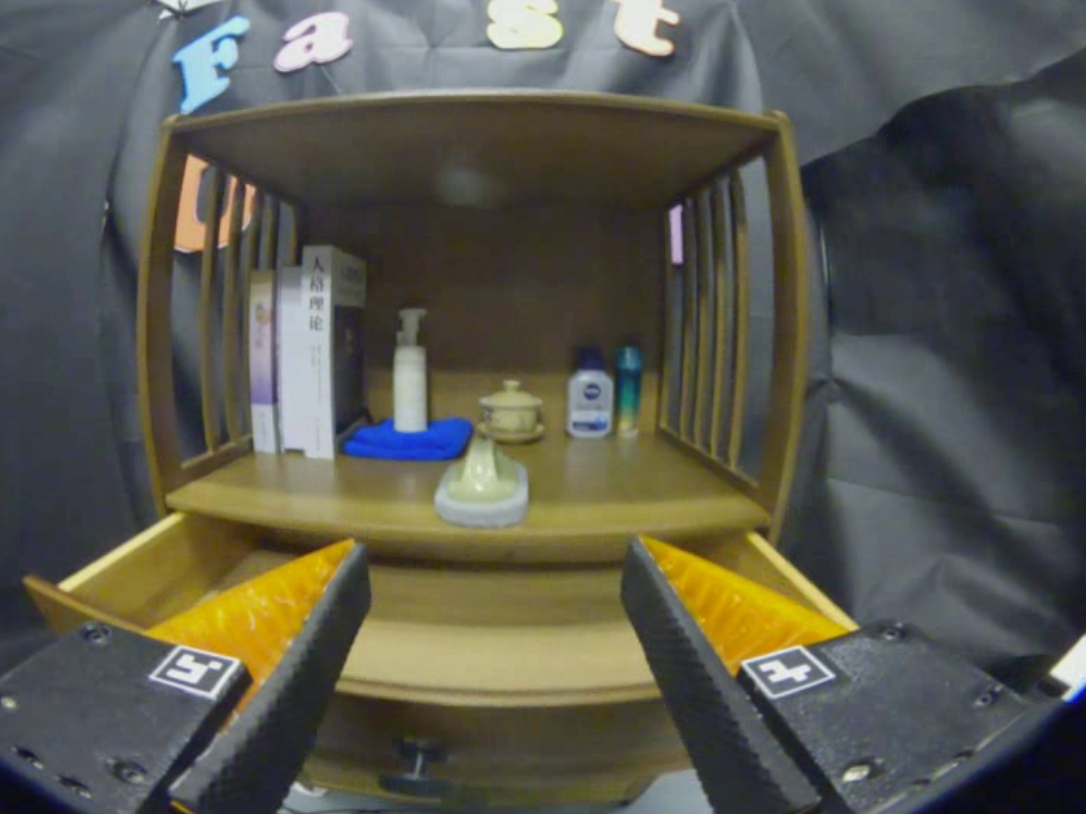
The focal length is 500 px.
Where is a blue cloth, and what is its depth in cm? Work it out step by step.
Location: (384, 443)
Edges: (347, 442), (469, 438)
Apparent size = √((469 - 347)² + (442 - 438)²) = 122 px
Actual size ≈ 14.4 cm
Distance = focal length × actual size / apparent size = 500 × 14.4 / 122 = 59.0 cm
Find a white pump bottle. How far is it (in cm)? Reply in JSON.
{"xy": [410, 358], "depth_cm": 64.9}
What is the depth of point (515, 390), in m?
0.66
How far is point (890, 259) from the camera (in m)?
0.72
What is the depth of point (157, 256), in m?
0.34
